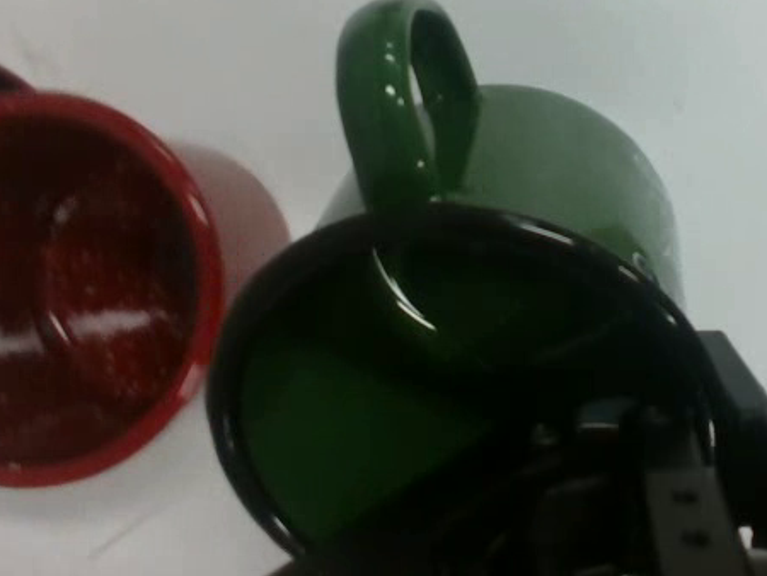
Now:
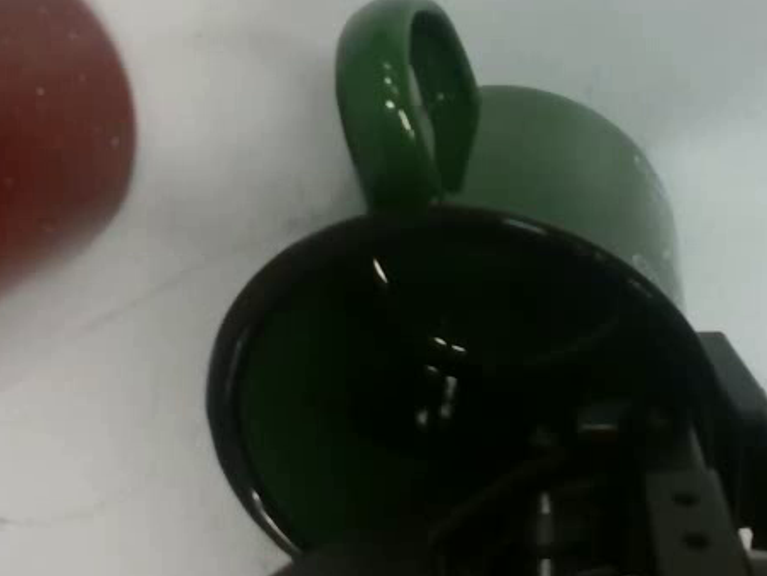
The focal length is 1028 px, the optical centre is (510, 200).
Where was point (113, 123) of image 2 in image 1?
hidden
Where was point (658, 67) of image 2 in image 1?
[686, 217]
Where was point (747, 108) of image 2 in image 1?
[753, 244]
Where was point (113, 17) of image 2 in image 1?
[282, 199]
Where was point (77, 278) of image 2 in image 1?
hidden
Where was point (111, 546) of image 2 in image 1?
out of view
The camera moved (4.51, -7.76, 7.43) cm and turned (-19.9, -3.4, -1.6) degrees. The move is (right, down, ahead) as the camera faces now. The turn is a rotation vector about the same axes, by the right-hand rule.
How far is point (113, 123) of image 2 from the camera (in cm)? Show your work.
Same point in image 1: hidden, so can't triangulate
Depth by eye ≈ 26.0 cm
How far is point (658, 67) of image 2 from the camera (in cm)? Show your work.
Same point in image 1: (686, 217)
Lens distortion: small
Corrected for the turn = (686, 217) rotated by (19.9, 3.4, 1.6) degrees = (767, -149)
Parallax in y = -149 − 67 = -216 px
Pixels from centre = -149 − 200 = -349 px
Depth = (focal length × move down − pixels from centre × move ahead) / parallax = (1028 × (-7.76) − (-349) × 7.43) / (-216) = (-7977.28 − (-2593.07)) / (-216) = -5384.21 / (-216) = 24.9 cm
